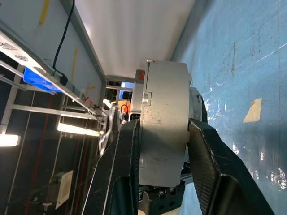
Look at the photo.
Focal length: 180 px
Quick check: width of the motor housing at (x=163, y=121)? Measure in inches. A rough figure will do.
1 in.
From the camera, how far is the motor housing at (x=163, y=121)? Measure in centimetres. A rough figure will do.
9 cm.
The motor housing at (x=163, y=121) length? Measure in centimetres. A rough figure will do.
7 cm.
